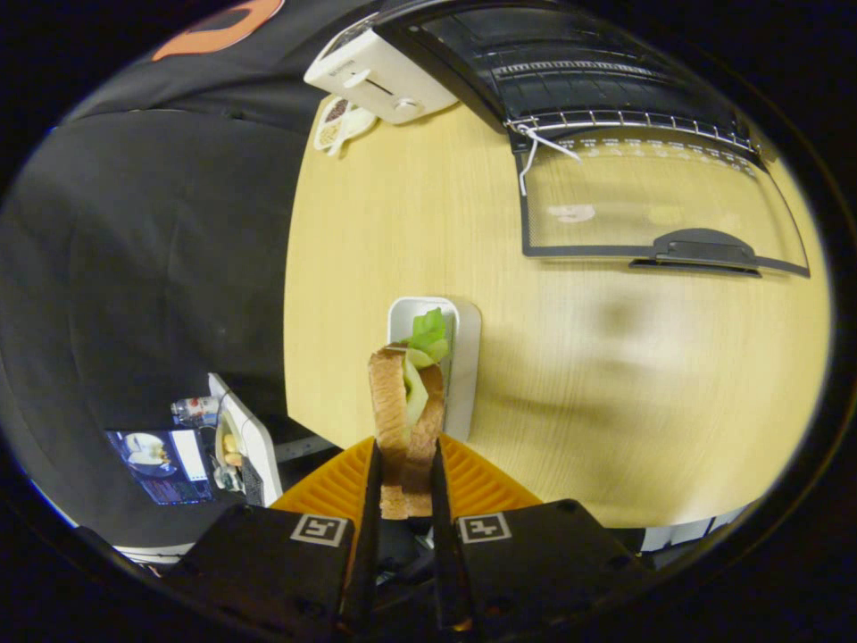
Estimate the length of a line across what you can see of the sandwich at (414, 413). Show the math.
Actual span ~ 3.2 cm
Edges: (374, 413), (444, 413)
Span in the image = 444 - 374 = 70 px
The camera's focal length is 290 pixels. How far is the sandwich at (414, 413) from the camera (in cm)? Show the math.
Depth = focal length * actual span / span in the image = 290 * 3.2 / 70 = 13.3 cm
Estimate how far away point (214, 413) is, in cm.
66.5
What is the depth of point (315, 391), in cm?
43.7
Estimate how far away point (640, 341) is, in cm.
16.5
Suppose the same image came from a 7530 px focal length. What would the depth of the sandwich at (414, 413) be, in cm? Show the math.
Depth = focal length * actual span / span in the image = 7530 * 3.2 / 70 = 344.2 cm
